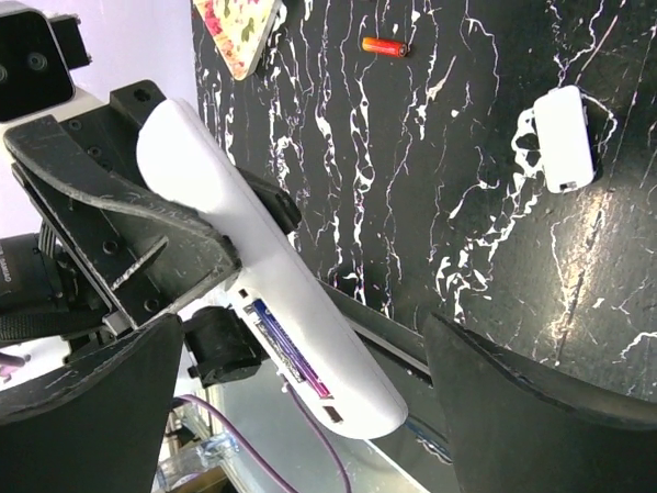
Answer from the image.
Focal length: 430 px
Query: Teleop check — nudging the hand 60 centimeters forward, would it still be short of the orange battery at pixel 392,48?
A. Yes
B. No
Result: B. No
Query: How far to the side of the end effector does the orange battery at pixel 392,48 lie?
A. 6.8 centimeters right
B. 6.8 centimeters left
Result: A. 6.8 centimeters right
